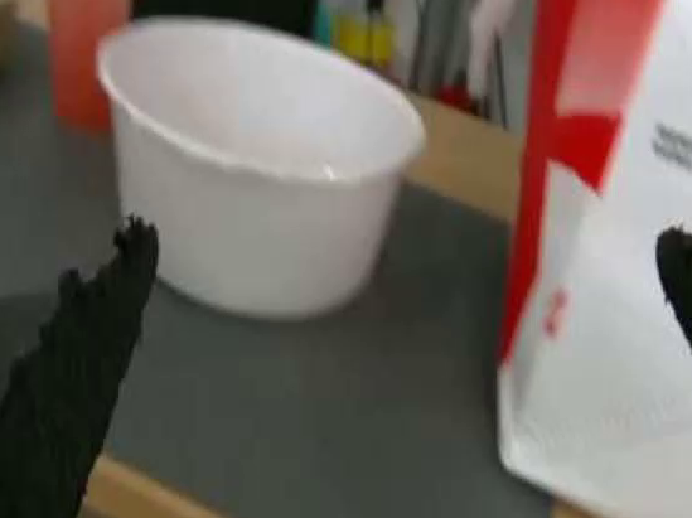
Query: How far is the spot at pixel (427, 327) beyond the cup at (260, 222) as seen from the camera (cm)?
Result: roughly 9.3 centimeters
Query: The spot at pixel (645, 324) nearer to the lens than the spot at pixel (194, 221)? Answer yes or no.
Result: yes
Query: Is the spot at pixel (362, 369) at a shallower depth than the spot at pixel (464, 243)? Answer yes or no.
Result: yes
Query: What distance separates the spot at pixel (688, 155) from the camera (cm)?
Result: roughly 27.9 centimeters
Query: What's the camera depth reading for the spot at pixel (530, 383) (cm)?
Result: roughly 33.5 centimeters
